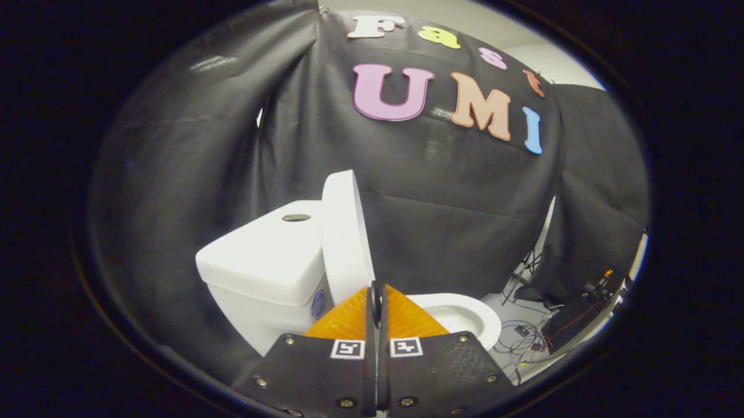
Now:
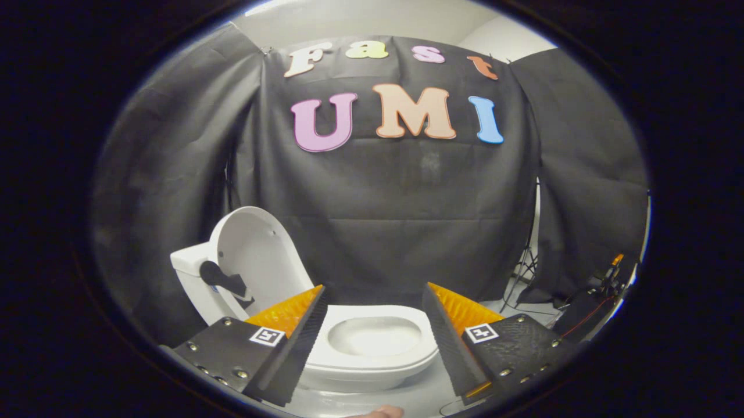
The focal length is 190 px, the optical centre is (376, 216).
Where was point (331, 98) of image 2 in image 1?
[405, 70]
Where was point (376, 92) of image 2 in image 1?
[454, 79]
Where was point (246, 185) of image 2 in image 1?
[286, 140]
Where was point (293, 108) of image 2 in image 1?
[356, 68]
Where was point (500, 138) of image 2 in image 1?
[540, 150]
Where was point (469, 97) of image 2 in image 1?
[524, 108]
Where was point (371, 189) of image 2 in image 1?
[432, 171]
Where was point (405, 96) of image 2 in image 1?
[478, 90]
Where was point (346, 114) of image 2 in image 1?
[419, 89]
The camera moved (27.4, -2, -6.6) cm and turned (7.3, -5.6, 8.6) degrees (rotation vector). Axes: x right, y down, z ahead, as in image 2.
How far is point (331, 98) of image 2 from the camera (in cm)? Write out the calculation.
In image 1: (405, 70)
Lens distortion: too large to triangulate
Depth ≈ 68.8 cm
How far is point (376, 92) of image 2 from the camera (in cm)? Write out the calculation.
In image 1: (454, 79)
Lens distortion: too large to triangulate
Depth ≈ 66.6 cm
